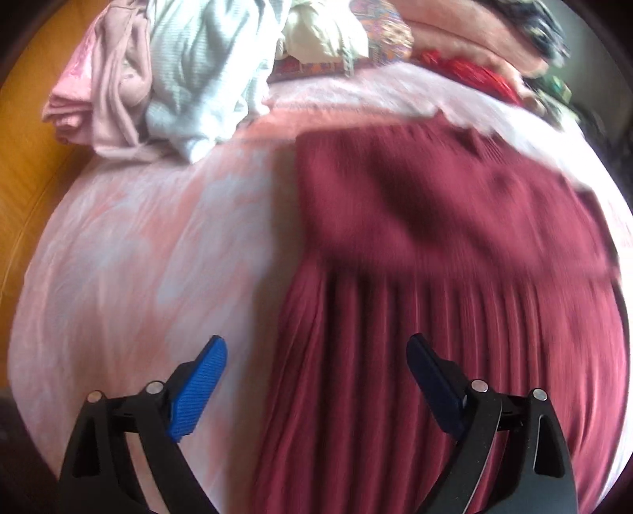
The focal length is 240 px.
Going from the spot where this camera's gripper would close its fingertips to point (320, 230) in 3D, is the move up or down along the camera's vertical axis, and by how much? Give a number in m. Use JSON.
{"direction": "up", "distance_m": 0.062}

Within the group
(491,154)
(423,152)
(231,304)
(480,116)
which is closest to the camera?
(231,304)

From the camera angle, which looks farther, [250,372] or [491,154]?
[491,154]

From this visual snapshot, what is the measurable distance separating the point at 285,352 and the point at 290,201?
0.136 meters

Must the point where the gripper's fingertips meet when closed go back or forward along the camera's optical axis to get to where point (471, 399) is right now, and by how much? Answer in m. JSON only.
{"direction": "back", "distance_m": 0.070}

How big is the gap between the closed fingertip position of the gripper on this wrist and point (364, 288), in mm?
51

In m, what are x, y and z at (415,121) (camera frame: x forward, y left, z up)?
(0.270, -0.136, 0.203)

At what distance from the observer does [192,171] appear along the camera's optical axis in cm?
26.5

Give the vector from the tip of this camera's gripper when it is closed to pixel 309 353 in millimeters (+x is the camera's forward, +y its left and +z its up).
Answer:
(12, 3, -17)

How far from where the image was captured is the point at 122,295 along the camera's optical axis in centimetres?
18.7

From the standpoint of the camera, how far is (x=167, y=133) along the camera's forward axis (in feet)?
0.796

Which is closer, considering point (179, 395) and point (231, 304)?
point (179, 395)

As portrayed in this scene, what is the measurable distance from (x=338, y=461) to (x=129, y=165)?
19.09 inches

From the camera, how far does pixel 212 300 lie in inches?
7.00

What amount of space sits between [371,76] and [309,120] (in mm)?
250

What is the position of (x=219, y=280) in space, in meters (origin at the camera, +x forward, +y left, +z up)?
(0.186, 0.078, -0.009)

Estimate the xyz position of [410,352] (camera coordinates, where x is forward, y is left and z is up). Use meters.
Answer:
(0.101, -0.043, -0.038)

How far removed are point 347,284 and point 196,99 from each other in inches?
11.11

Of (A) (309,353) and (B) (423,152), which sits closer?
(A) (309,353)

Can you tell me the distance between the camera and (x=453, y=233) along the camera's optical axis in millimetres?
158

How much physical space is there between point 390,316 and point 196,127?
11.53 inches

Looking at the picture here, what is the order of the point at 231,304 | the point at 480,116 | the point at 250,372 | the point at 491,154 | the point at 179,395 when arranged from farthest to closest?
the point at 480,116
the point at 491,154
the point at 231,304
the point at 250,372
the point at 179,395

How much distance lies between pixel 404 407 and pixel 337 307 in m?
0.080

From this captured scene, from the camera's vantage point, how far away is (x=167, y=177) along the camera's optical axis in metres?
0.267

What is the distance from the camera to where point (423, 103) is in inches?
12.28

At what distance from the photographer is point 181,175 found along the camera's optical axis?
0.264 meters

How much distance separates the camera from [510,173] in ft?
0.638
